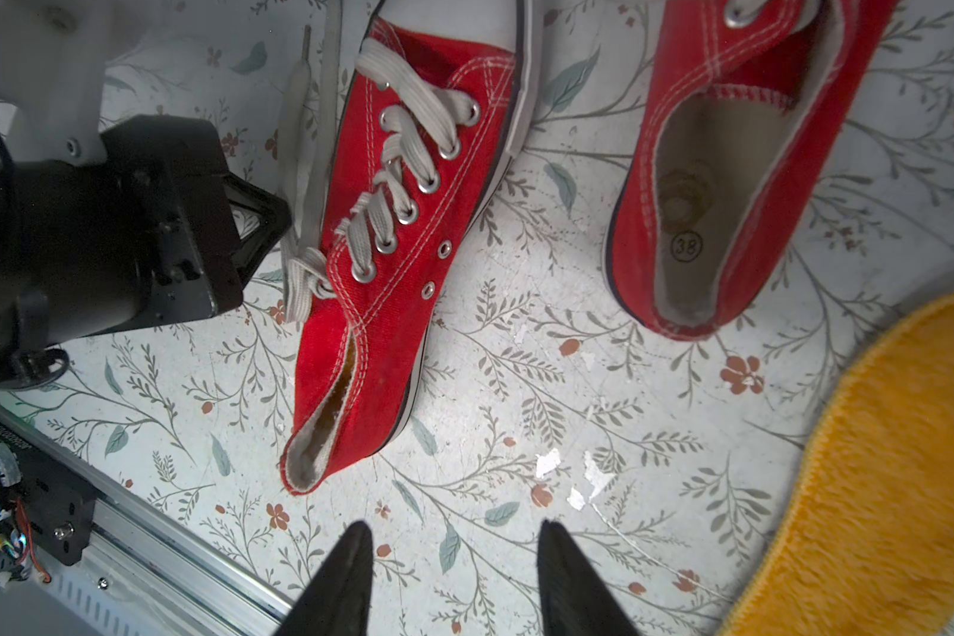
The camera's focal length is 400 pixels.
Question: how far in front of the tool tip is the shoe located at (443, 82), along the approach
(A) 12.9 cm
(B) 23.6 cm
Answer: (A) 12.9 cm

Question: Work out how much the end effector should move sideways and vertically to point at the shoe located at (443, 82).
(A) 0.8 cm left, 9.5 cm up
(B) 0.8 cm left, 9.5 cm down
Answer: (A) 0.8 cm left, 9.5 cm up

Question: Does the yellow fuzzy insole lie on the left-hand or right-hand side of the gripper?
(A) right
(B) left
Answer: (A) right

Question: Robot, how far forward along the gripper's pointing direction is the yellow fuzzy insole from your fingertips?
(A) 3.0 cm
(B) 5.5 cm
(C) 1.6 cm
Answer: (B) 5.5 cm

